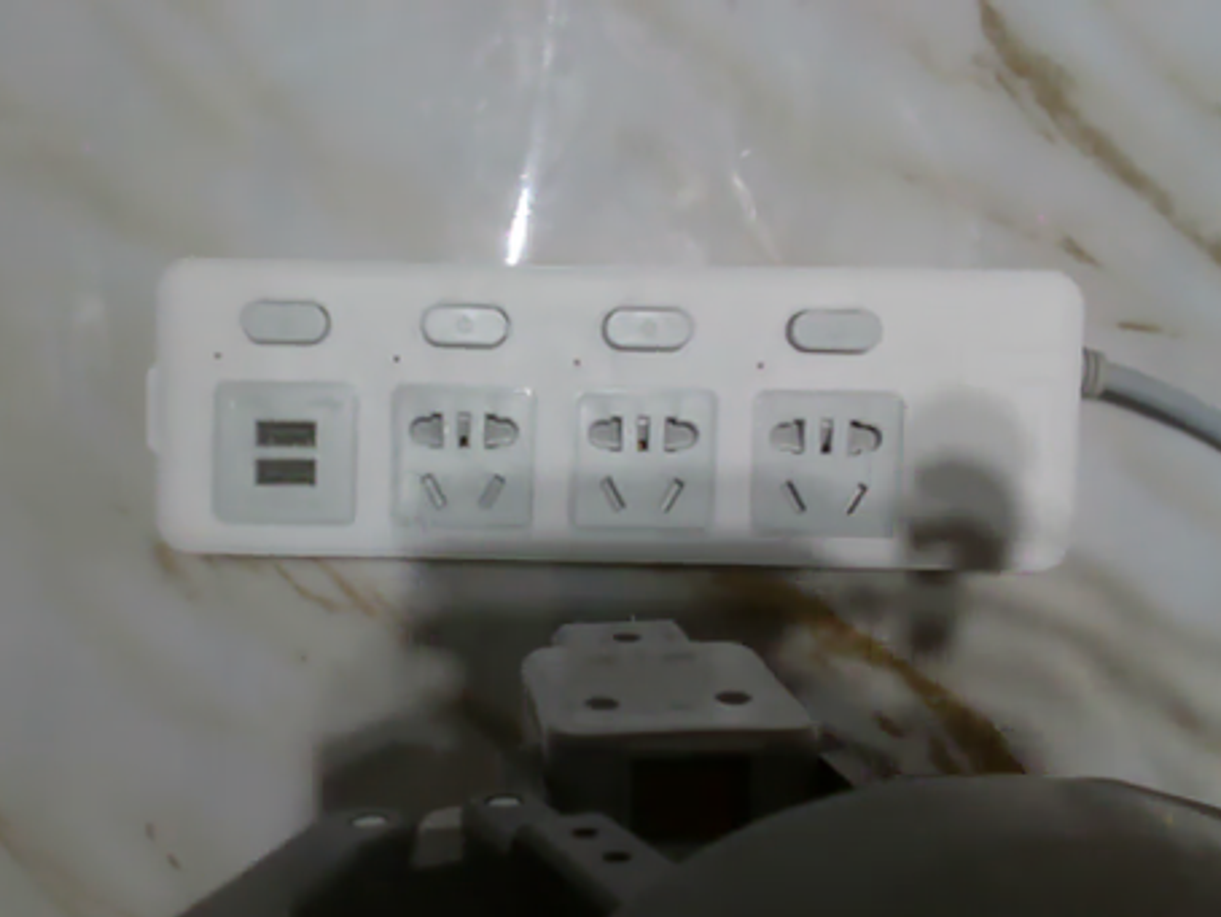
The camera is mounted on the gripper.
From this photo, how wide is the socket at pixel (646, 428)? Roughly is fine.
about 31 millimeters
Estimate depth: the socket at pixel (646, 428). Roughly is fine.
about 279 millimeters
